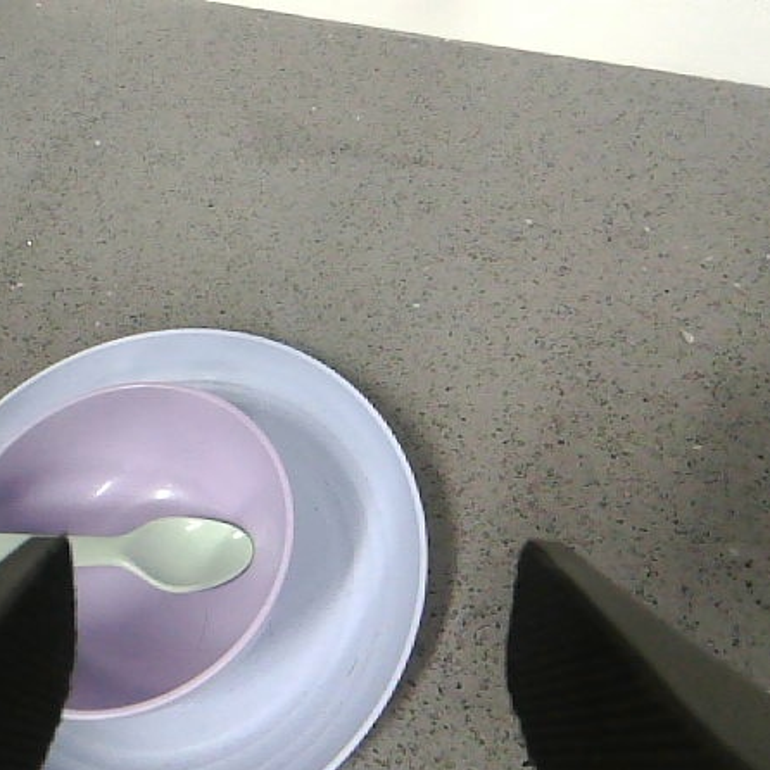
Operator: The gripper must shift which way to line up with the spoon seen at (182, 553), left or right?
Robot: left
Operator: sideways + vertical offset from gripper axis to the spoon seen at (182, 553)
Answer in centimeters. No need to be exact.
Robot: 5 cm left, then 13 cm down
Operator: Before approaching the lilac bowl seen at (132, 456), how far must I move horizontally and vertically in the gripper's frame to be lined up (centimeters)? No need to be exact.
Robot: 7 cm left, then 10 cm down
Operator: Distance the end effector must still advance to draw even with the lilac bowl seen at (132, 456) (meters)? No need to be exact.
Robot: roughly 0.24 m
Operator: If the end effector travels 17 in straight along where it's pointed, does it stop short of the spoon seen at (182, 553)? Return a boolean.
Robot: false
